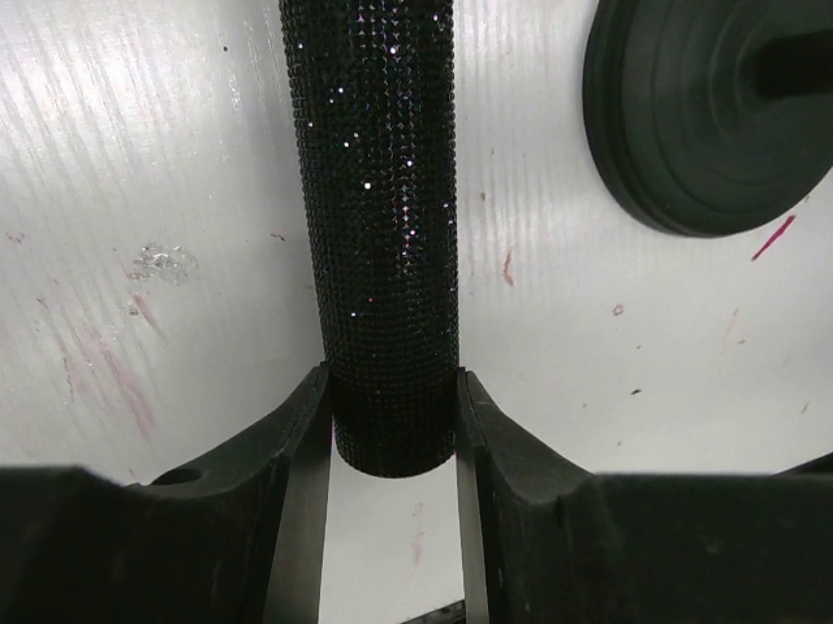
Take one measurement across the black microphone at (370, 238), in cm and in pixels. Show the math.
Real span ≈ 3.6 cm
Edges: (310, 239), (456, 237)
Span in the image = √((456 − 310)² + (239 − 237)²) = 146 px
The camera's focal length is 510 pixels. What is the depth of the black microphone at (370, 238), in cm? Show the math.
Distance from the camera = focal length × real span / span in the image = 510 × 3.6 / 146 = 12.6 cm
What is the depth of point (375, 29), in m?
0.102
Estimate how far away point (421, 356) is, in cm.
13.3
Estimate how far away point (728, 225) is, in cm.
18.3
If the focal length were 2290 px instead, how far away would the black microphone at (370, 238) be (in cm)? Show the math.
Distance from the camera = focal length × real span / span in the image = 2290 × 3.6 / 146 = 56.5 cm
